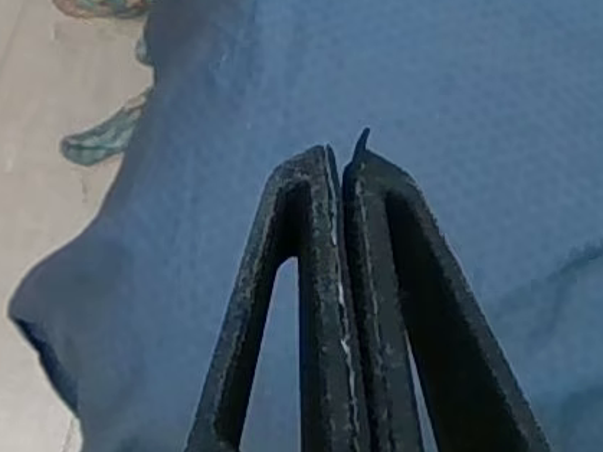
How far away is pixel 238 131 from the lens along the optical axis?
44.0 cm

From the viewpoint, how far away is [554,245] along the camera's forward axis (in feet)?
1.414

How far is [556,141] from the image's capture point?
0.451 m

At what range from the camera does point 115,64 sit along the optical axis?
109.6 centimetres

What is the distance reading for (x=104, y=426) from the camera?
1.687 ft

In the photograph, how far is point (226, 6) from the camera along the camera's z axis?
478mm

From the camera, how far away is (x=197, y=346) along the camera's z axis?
429 millimetres

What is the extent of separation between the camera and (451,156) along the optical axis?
0.441 metres
